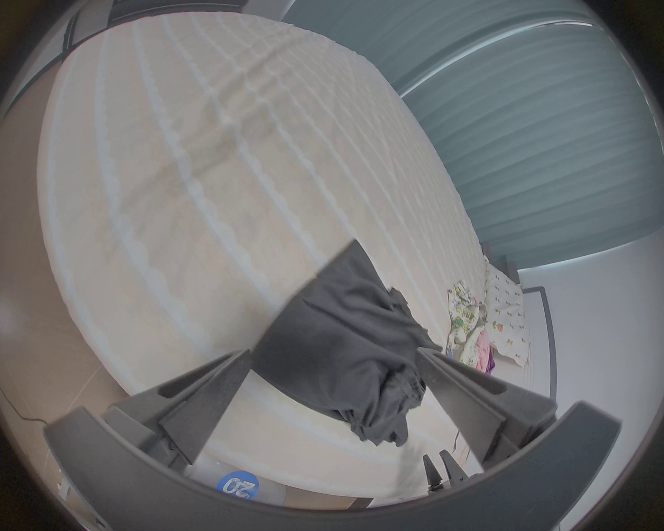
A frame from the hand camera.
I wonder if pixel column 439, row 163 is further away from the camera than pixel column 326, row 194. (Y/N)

Y

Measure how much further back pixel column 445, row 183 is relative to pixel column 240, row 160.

607 millimetres

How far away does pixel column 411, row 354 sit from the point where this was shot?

262 millimetres

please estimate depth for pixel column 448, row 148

1067 millimetres

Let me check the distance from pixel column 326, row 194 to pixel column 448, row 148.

1456 millimetres

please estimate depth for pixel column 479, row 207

1181 millimetres

